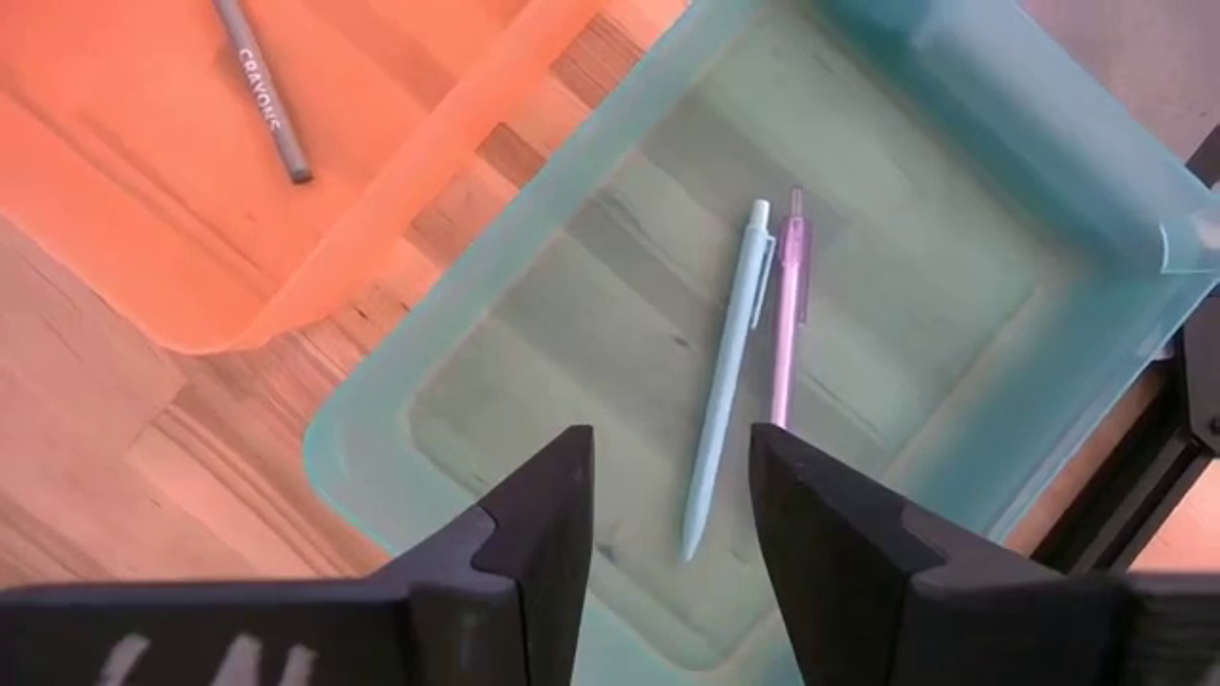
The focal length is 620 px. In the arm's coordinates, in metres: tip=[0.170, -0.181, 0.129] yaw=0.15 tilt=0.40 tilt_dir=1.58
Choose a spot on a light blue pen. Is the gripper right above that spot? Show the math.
Light blue pen: pixel (755, 254)
Where the gripper would land: (628, 401)
Offset right in the picture ≈ 0.052 m
Offset up in the picture ≈ 0.060 m
Picture right, in the arm's axes = (cos(yaw), sin(yaw)) = (cos(0.15), sin(0.15)) = (0.989, 0.149)
Picture up, in the arm's axes = (-sin(yaw), cos(yaw)) = (-0.149, 0.989)
Move = offset right · picture right + offset up · picture up = 0.052 · (0.989, 0.149) + 0.060 · (-0.149, 0.989) = (0.042, 0.067) m
New position = tip + move = (0.170, -0.181) + (0.042, 0.067) = (0.212, -0.114) m
Distance to move = √(0.042² + 0.067²) = 0.079 m
Lined up (within 0.02 m)? 0.079 ≥ 0.02, so no
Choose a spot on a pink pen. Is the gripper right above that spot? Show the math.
Pink pen: pixel (793, 241)
Where the gripper would land: (628, 401)
Offset right in the picture ≈ 0.067 m
Offset up in the picture ≈ 0.066 m
Picture right, in the arm's axes = (cos(yaw), sin(yaw)) = (cos(0.15), sin(0.15)) = (0.989, 0.149)
Picture up, in the arm's axes = (-sin(yaw), cos(yaw)) = (-0.149, 0.989)
Move = offset right · picture right + offset up · picture up = 0.067 · (0.989, 0.149) + 0.066 · (-0.149, 0.989) = (0.056, 0.075) m
New position = tip + move = (0.170, -0.181) + (0.056, 0.075) = (0.226, -0.106) m
Distance to move = √(0.056² + 0.075²) = 0.094 m
Lined up (within 0.02 m)? 0.094 ≥ 0.02, so no
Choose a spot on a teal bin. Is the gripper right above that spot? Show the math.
Teal bin: pixel (1018, 225)
Where the gripper would land: (628, 401)
Offset right in the picture ≈ 0.168 m
Offset up in the picture ≈ 0.076 m
Picture right, in the arm's axes = (cos(yaw), sin(yaw)) = (cos(0.15), sin(0.15)) = (0.989, 0.149)
Picture up, in the arm's axes = (-sin(yaw), cos(yaw)) = (-0.149, 0.989)
Move = offset right · picture right + offset up · picture up = 0.168 · (0.989, 0.149) + 0.076 · (-0.149, 0.989) = (0.155, 0.100) m
New position = tip + move = (0.170, -0.181) + (0.155, 0.100) = (0.325, -0.081) m
Distance to move = √(0.155² + 0.100²) = 0.184 m
Lined up (within 0.02 m)? 0.184 ≥ 0.02, so no
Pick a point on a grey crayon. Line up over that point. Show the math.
Grey crayon: pixel (273, 115)
Where the gripper would land: (628, 401)
Offset right in the picture ≈ -0.136 m
Offset up in the picture ≈ 0.109 m
Picture right, in the arm's axes = (cos(yaw), sin(yaw)) = (cos(0.15), sin(0.15)) = (0.989, 0.149)
Picture up, in the arm's axes = (-sin(yaw), cos(yaw)) = (-0.149, 0.989)
Move = offset right · picture right + offset up · picture up = -0.136 · (0.989, 0.149) + 0.109 · (-0.149, 0.989) = (-0.151, 0.088) m
New position = tip + move = (0.170, -0.181) + (-0.151, 0.088) = (0.019, -0.093) m
Distance to move = √((-0.151)² + 0.088²) = 0.175 m
Lined up already (within 0.02 m)? 0.175 ≥ 0.02, so no
